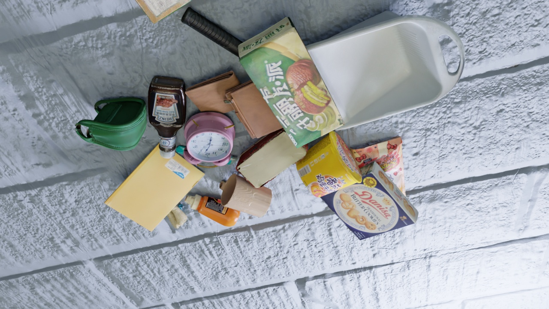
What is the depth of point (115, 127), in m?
0.786
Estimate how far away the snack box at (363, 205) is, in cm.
101.1
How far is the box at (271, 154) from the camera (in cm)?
92.5
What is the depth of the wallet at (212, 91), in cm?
84.4
